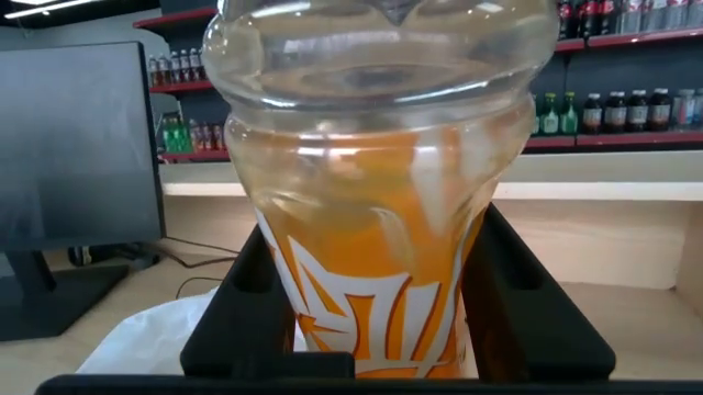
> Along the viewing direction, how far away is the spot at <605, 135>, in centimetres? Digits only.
161.3
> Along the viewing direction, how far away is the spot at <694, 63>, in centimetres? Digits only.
160.7
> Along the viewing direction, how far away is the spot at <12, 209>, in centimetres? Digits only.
52.5
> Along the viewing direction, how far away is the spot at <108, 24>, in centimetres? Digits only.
248.0
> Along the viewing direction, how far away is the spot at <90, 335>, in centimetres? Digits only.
49.2
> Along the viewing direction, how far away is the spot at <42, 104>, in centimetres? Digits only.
51.4
